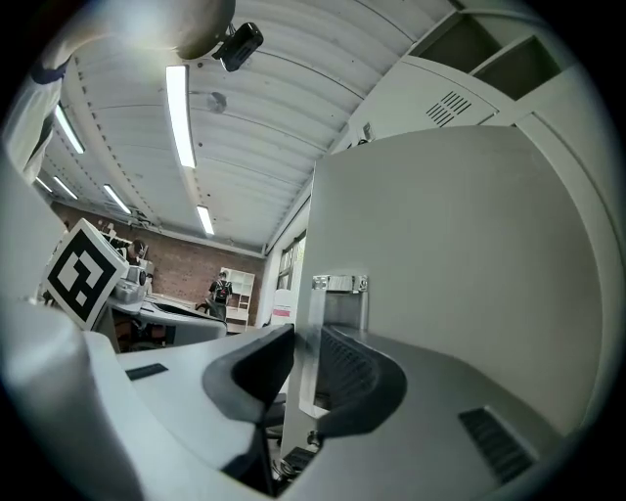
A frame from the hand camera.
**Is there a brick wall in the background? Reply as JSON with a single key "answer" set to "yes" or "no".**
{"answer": "yes"}

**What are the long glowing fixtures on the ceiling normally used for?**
They are used to light up the room.

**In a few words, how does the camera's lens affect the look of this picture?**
Fisheye distortion with dark corners

**The latch bracket located at (337, 285) and the surface at (372, 348): which one is nearer to the camera?**
The nearer one is the surface at (372, 348).

